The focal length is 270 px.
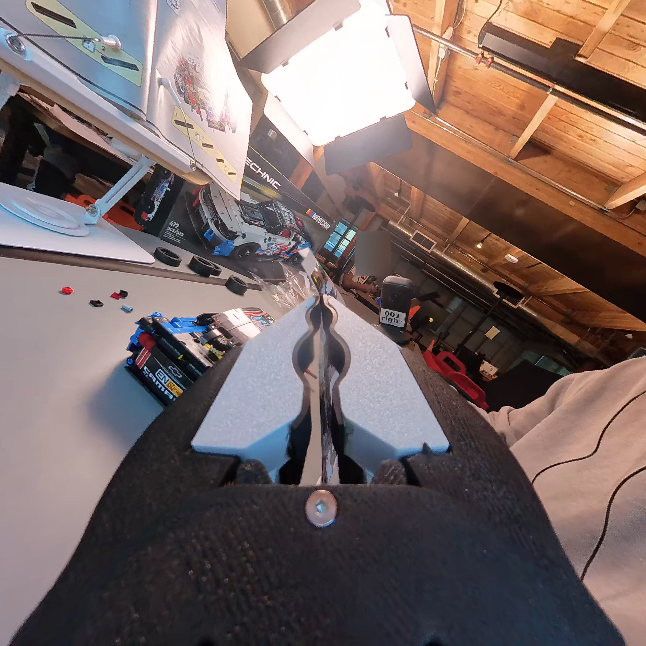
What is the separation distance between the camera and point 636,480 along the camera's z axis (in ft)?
0.754

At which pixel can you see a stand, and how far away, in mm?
[124,185], 401 mm

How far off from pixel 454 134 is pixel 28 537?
4745 mm

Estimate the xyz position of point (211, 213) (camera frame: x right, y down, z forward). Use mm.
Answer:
(-243, -238, 591)

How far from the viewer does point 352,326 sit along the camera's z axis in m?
0.107

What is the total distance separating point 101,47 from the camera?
10.57 inches

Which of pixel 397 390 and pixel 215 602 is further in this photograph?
pixel 397 390

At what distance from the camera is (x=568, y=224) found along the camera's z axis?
338.9 centimetres

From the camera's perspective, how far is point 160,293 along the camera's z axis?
0.368 metres

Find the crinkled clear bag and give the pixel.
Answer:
(280, 289)

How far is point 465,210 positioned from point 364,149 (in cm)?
387.8

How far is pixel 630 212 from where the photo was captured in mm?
3140

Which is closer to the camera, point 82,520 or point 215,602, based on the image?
point 215,602

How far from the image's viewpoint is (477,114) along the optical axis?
3508 mm

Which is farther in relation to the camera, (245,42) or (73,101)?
(245,42)

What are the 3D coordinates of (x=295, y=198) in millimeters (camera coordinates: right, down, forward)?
(-70, -313, 682)

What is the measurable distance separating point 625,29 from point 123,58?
3.523 meters

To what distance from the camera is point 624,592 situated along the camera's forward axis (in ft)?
0.632

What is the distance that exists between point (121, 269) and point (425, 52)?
4316mm
